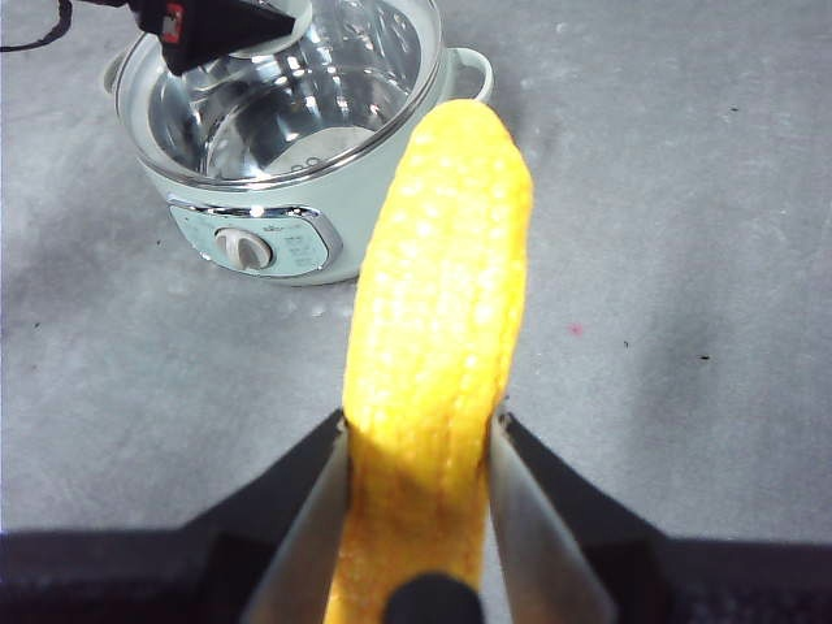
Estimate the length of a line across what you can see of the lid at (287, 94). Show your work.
Real span: about 22.5 cm
Edge pixels: (127, 128), (437, 63)
Span in pixels = sqrt((437 - 127)^2 + (128 - 63)^2) = 317 px
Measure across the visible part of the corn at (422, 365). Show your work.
Real span: about 3.3 cm
Edge pixels: (347, 354), (506, 378)
Span in pixels = sqrt((506 - 347)^2 + (378 - 354)^2) = 161 px
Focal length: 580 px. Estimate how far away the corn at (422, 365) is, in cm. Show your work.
Distance = focal length * real span / span in pixels = 580 * 3.3 / 161 = 11.9 cm
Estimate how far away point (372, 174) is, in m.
0.387
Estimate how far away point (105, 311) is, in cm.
49.7
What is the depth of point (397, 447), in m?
0.117
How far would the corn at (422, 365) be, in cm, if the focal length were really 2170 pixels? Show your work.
Distance = focal length * real span / span in pixels = 2170 * 3.3 / 161 = 44.5 cm
